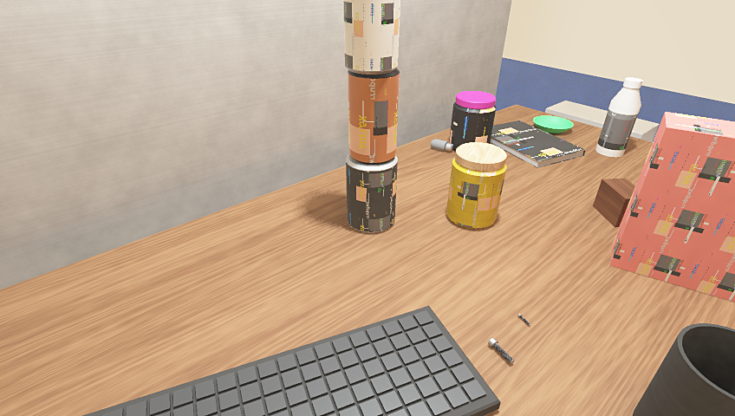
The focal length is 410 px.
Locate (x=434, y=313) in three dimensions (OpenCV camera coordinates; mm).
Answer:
(76, 119, 467)

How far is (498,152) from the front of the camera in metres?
0.595

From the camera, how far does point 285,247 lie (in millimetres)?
588

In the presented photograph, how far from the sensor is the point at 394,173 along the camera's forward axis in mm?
583

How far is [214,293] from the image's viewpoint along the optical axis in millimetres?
509

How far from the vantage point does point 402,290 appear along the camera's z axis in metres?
0.515

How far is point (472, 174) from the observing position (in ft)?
1.895

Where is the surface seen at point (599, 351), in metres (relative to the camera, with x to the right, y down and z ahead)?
(0.245, 0.152, 0.438)

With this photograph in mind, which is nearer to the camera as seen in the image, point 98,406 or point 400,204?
point 98,406

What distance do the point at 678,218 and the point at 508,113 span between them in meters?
0.643

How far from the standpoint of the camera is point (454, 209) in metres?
0.623

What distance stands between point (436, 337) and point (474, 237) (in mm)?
215

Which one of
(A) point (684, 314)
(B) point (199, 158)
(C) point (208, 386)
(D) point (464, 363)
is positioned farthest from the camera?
(B) point (199, 158)

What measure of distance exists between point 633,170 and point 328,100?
605 millimetres

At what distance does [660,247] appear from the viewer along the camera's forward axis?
0.514 metres

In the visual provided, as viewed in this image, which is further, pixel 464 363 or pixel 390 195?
pixel 390 195

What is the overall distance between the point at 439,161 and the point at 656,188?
15.78 inches

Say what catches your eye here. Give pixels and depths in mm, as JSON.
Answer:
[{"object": "book", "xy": [533, 144], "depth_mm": 868}, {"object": "jar", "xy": [472, 118], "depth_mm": 811}, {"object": "can", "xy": [371, 195], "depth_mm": 579}]
